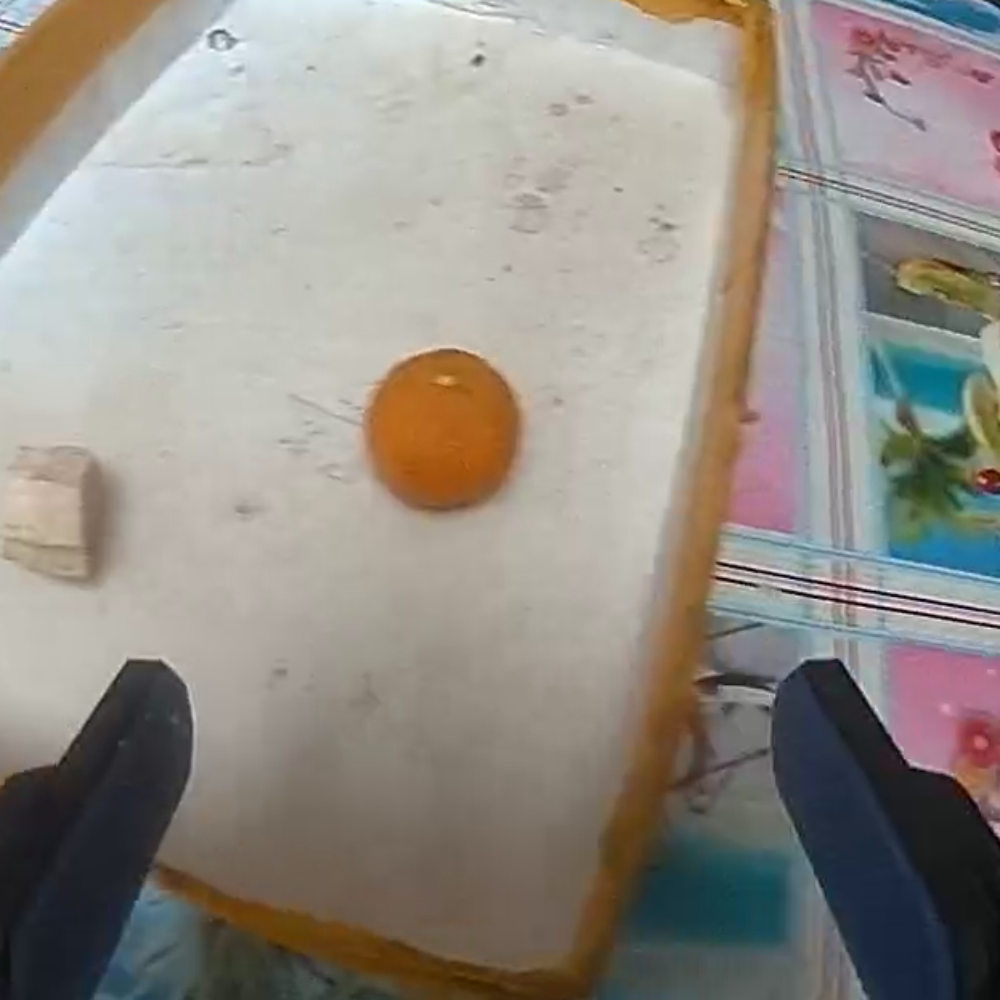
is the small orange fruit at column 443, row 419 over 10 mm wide Yep.
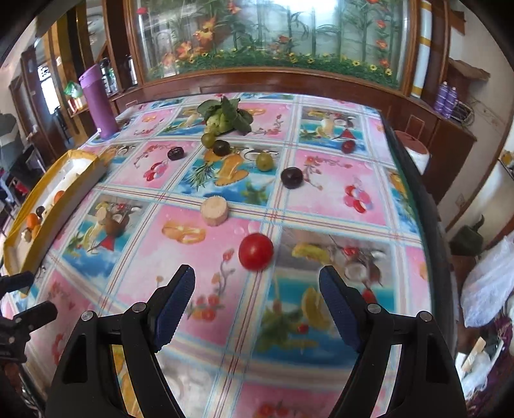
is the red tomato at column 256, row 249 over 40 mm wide Nope.
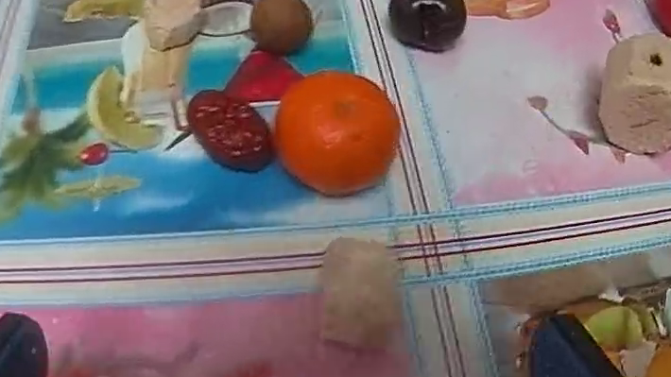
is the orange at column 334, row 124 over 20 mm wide Yep.
